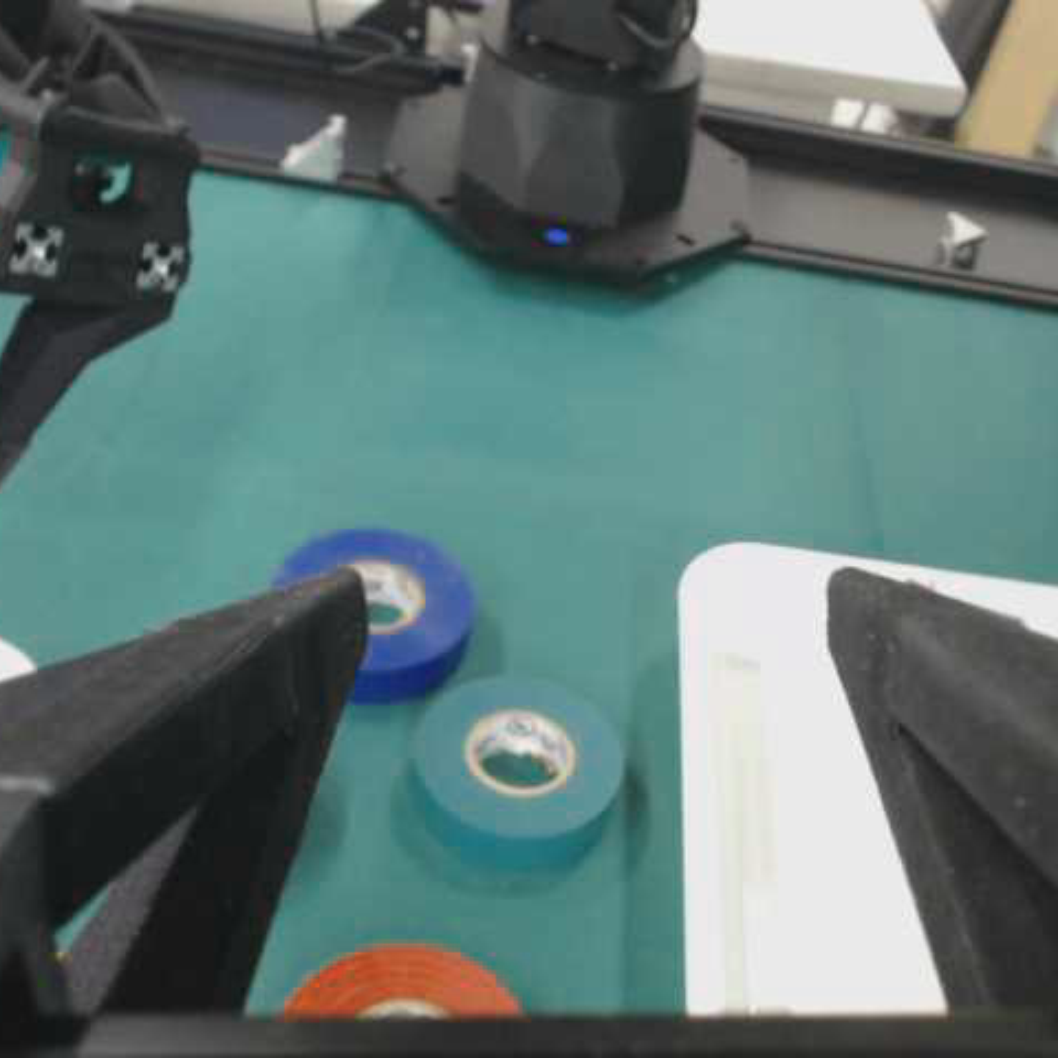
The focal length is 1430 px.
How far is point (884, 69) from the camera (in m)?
1.143
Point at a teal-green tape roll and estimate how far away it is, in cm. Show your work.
Location: (516, 759)
Opposite edges: (414, 738), (611, 804)
Apparent size = sqrt((611 - 414)^2 + (804 - 738)^2) = 208 px
Physical size: about 6.8 cm
Distance from the camera = focal length * physical size / apparent size = 1430 * 6.8 / 208 = 46.8 cm
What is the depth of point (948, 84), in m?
1.147
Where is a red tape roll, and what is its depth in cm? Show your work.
Location: (389, 979)
Opposite edges: (304, 983), (498, 981)
Apparent size = sqrt((498 - 304)^2 + (983 - 981)^2) = 194 px
Physical size: about 5.4 cm
Distance from the camera = focal length * physical size / apparent size = 1430 * 5.4 / 194 = 39.8 cm
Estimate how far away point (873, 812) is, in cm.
49.9
